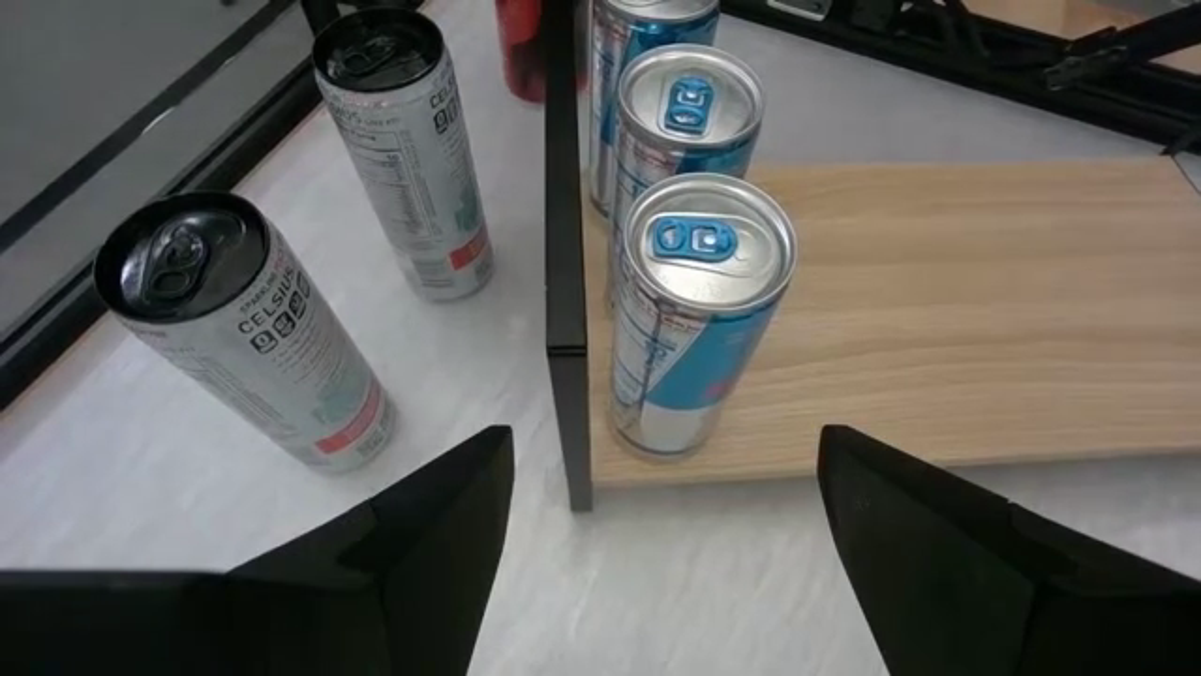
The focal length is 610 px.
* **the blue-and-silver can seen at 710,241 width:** 5.0 cm
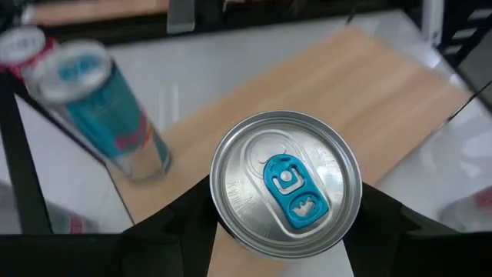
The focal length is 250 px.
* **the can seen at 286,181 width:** 5.1 cm
